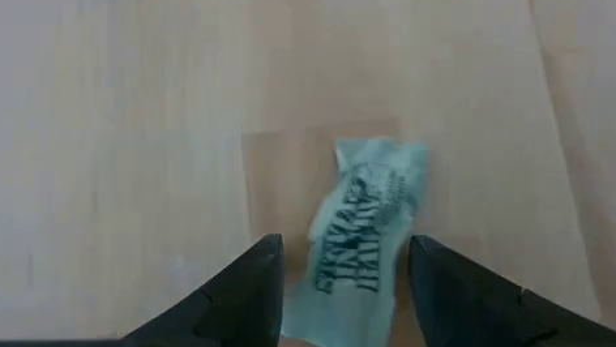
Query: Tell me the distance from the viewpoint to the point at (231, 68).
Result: 11.9cm
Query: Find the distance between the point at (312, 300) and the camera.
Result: 10.4cm
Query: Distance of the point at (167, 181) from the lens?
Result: 11.4cm
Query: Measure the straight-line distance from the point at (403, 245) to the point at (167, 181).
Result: 6.5cm
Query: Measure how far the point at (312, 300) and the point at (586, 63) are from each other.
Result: 10.1cm
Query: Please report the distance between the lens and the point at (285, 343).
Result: 10.6cm
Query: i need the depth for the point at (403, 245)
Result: 10.9cm
